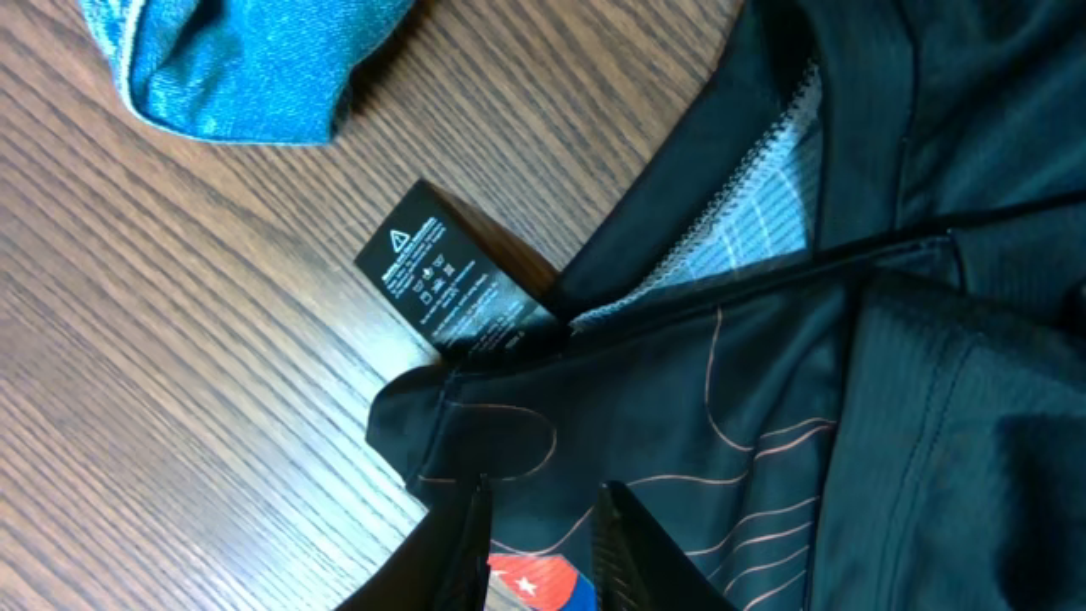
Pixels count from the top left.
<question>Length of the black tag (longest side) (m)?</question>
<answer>~0.047m</answer>
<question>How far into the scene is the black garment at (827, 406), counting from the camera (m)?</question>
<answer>~0.129m</answer>
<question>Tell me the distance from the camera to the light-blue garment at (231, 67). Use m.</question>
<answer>~0.116m</answer>
